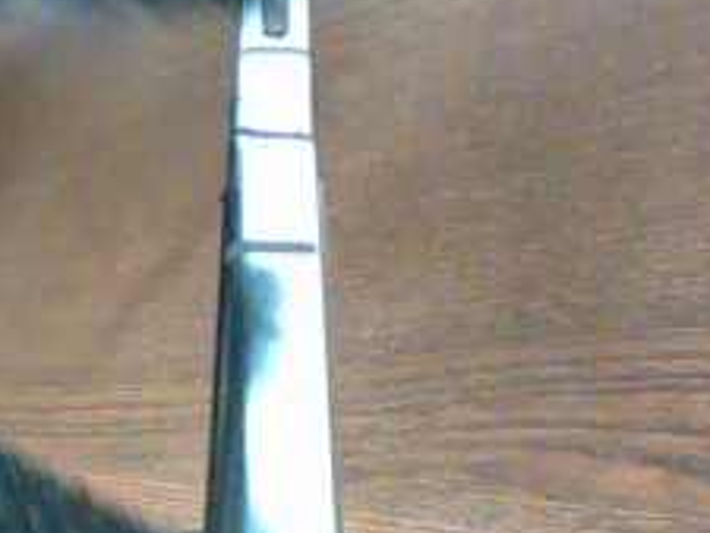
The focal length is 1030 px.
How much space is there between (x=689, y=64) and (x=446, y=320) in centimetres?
10.4

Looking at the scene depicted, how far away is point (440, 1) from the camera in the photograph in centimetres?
38.6

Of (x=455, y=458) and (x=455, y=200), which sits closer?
(x=455, y=458)

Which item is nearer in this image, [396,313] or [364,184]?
[396,313]

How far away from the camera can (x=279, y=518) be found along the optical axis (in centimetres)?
8.4

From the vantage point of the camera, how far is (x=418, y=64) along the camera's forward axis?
1.248 feet

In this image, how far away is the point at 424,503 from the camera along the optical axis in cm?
30.3

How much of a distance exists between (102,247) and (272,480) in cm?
42.6

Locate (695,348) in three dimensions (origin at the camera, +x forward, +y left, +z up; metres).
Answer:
(0.263, -0.084, -0.020)

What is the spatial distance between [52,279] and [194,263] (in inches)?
4.88

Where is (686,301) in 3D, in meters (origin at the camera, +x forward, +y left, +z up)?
(0.270, -0.085, -0.009)

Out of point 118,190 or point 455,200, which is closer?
point 455,200

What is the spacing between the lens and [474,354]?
1.021 feet

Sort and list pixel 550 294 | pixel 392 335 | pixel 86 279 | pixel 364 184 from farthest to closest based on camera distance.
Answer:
pixel 86 279, pixel 364 184, pixel 392 335, pixel 550 294

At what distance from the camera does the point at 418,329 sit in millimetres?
330

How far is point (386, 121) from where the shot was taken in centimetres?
38.2

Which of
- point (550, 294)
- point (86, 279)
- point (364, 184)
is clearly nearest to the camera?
point (550, 294)

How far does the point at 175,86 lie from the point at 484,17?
195 millimetres

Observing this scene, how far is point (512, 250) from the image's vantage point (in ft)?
1.037

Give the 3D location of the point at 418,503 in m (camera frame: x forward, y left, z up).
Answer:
(0.305, -0.018, -0.069)

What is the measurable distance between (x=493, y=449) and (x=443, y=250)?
7.2 cm

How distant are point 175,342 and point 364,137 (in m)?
0.116

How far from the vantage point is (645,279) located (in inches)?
11.06
